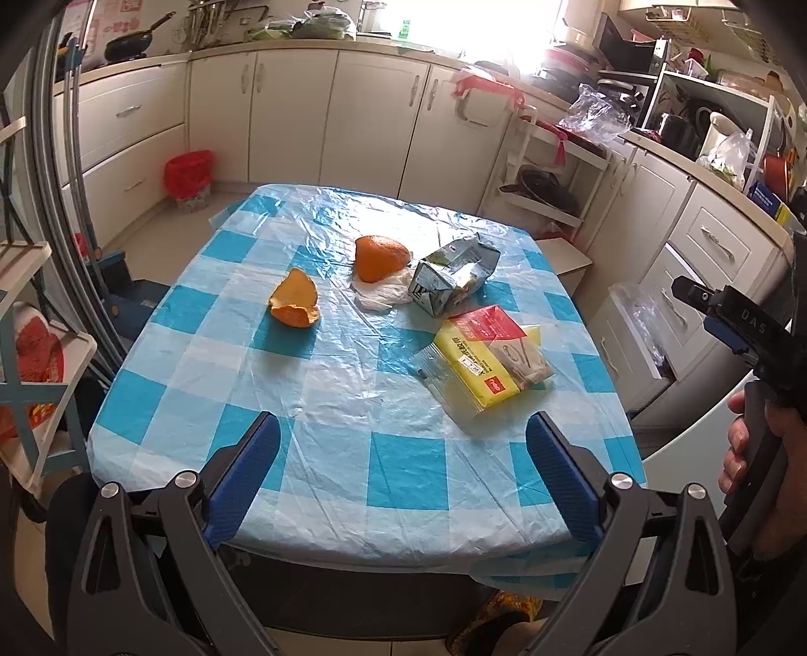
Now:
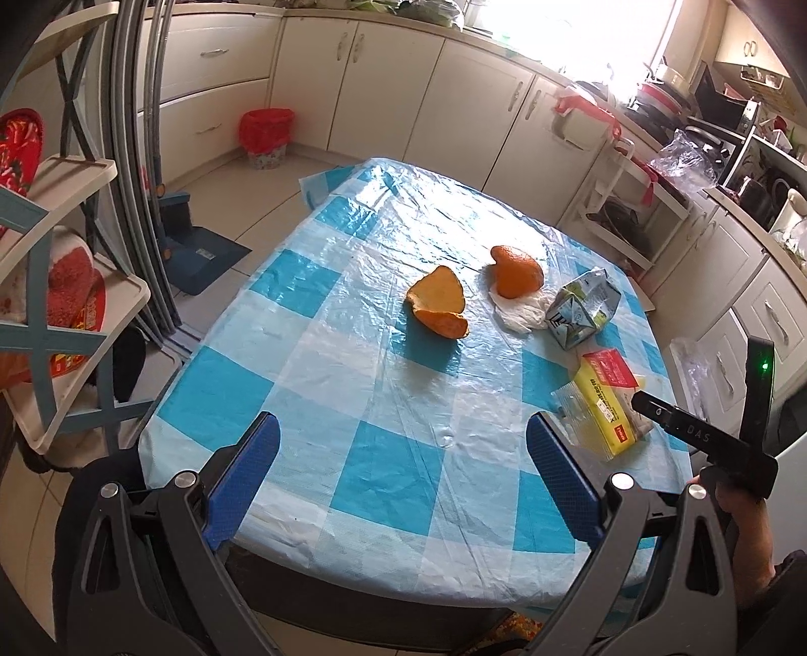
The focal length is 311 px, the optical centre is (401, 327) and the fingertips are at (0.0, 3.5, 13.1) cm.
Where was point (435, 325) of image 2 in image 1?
[284, 319]
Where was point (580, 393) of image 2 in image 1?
[440, 352]
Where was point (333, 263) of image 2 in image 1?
[212, 288]
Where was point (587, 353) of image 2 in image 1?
[455, 315]
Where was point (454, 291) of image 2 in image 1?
[307, 288]
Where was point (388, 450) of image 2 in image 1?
[245, 423]
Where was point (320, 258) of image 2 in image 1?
[203, 286]
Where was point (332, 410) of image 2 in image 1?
[205, 399]
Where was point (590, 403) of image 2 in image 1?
[451, 361]
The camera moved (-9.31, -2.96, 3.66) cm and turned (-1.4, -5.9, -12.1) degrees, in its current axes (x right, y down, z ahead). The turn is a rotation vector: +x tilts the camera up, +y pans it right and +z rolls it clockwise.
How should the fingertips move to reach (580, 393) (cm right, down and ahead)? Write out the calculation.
Match in image 1: (440, 352)
Lens distortion: too large to triangulate
Estimated depth ≈ 22.4 cm
Right of the camera ≈ 15.0 cm
Down from the camera ≈ 5.5 cm
From the fingertips = (right, down, depth) − fingertips = (15.0, 5.5, 22.4) − (0.0, 3.5, 13.1) = (15.0, 2.0, 9.3) cm
Would the fingertips close on that exact spot? no
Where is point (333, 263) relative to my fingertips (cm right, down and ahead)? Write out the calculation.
Match in image 1: (212, 288)
Lens distortion: too large to triangulate
Estimated depth ≈ 25.6 cm
Right of the camera ≈ -5.8 cm
Down from the camera ≈ -5.5 cm
From the fingertips = (right, down, depth) − fingertips = (-5.8, -5.5, 25.6) − (0.0, 3.5, 13.1) = (-5.8, -9.0, 12.5) cm
Would the fingertips close on that exact spot? no
